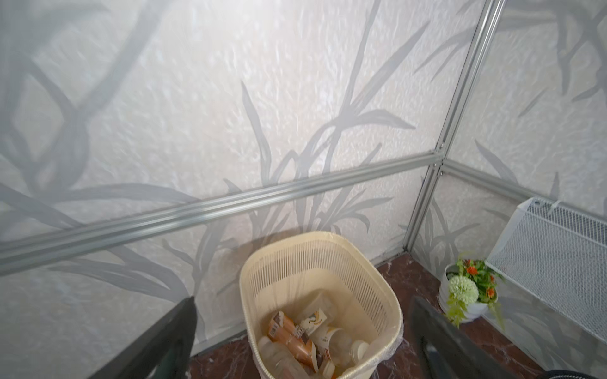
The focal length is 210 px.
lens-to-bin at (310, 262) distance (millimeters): 515
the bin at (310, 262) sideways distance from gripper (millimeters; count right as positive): 25
